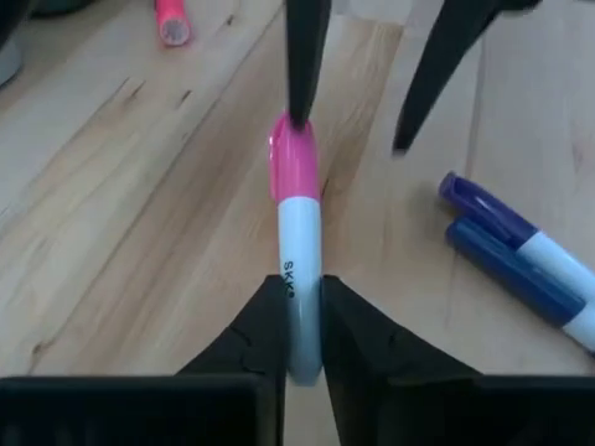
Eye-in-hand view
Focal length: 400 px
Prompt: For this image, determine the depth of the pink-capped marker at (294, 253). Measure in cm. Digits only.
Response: 10.3

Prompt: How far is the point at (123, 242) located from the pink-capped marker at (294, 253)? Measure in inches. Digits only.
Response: 3.3

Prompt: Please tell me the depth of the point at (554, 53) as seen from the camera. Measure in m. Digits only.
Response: 0.234

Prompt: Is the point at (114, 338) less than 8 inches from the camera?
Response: Yes.

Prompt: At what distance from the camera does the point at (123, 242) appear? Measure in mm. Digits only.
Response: 152

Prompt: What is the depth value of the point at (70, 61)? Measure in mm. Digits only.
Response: 221

